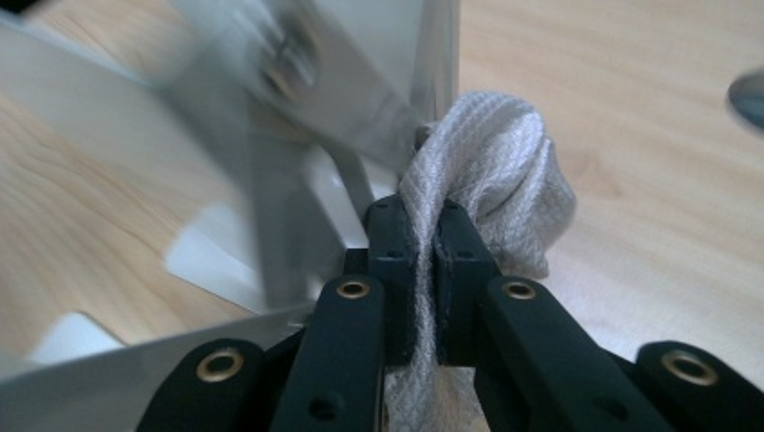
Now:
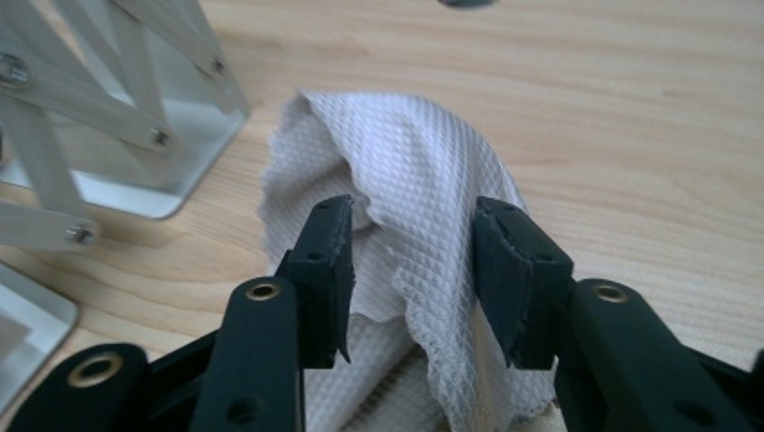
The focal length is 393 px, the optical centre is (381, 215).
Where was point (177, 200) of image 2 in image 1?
hidden
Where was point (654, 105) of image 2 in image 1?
out of view
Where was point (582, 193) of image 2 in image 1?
out of view
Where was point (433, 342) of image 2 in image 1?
moved
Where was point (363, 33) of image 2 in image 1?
[611, 149]
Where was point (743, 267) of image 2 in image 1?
out of view
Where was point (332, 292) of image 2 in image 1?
on the gripper
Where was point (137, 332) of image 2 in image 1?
out of view
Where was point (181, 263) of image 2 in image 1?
out of view
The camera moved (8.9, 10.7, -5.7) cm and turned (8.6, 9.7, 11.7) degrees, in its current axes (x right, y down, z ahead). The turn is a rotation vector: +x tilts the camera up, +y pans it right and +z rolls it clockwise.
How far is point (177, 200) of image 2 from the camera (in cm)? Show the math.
Same point in image 1: hidden, so can't triangulate
Depth: about 20.6 cm
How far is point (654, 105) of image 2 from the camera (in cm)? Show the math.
Same point in image 1: out of view, so can't triangulate
Depth: about 20.3 cm
